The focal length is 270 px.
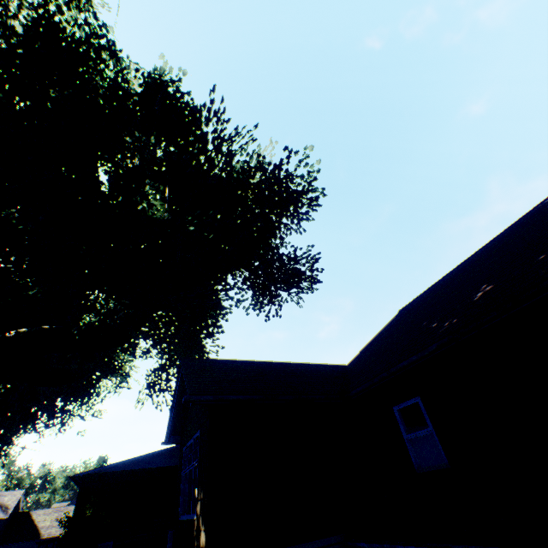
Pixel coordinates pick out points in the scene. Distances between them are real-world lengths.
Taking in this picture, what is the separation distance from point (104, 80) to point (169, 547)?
137 ft

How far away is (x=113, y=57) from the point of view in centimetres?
1401

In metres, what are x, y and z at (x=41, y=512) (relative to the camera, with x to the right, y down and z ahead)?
(-44.76, 45.91, 52.75)

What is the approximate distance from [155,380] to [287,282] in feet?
43.8

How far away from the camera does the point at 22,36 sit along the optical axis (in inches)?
402

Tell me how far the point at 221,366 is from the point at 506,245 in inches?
426

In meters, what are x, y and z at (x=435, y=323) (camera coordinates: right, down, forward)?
(4.81, 1.47, 8.16)

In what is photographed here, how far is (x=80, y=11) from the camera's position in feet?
41.2

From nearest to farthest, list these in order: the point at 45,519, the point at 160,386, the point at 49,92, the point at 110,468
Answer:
the point at 49,92, the point at 160,386, the point at 110,468, the point at 45,519

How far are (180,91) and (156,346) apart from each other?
59.3ft

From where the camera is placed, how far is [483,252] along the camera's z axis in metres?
10.6

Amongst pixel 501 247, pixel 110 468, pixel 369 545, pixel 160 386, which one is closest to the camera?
pixel 369 545

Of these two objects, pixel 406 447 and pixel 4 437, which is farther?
pixel 4 437

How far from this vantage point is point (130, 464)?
78.5ft

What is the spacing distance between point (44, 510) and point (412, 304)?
258 feet

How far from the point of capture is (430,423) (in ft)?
22.9

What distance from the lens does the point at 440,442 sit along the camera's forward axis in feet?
21.9

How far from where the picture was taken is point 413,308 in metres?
12.2

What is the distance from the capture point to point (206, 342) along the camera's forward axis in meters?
22.3

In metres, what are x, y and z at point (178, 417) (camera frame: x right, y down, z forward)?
(-3.97, 5.96, 11.39)

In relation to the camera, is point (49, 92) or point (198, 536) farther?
point (49, 92)

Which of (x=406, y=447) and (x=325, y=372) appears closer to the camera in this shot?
(x=406, y=447)

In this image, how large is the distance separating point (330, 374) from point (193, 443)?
19.5ft
